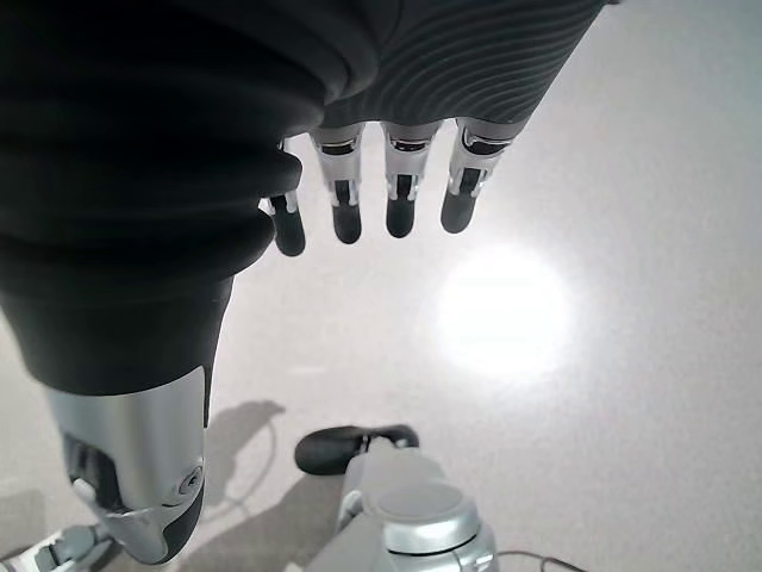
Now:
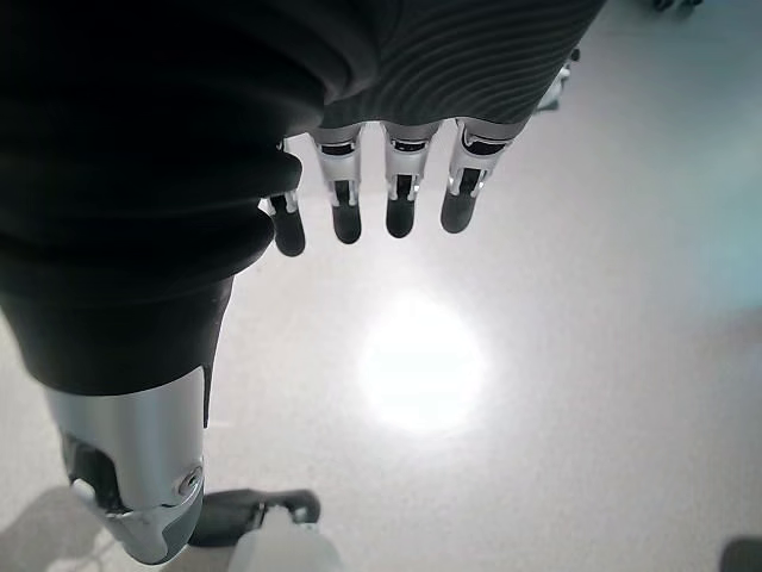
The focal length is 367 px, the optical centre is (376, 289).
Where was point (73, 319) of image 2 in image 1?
on the gripper
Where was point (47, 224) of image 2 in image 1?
on the gripper
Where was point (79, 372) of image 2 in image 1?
on the gripper
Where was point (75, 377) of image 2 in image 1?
on the gripper
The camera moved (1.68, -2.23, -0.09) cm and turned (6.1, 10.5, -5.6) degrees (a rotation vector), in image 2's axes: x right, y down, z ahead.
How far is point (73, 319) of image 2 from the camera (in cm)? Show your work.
Same point in image 1: it moves with the camera, so can't triangulate
Depth ≈ 4.9 cm
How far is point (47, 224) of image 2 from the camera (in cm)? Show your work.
Same point in image 1: it moves with the camera, so can't triangulate
Depth ≈ 4.4 cm
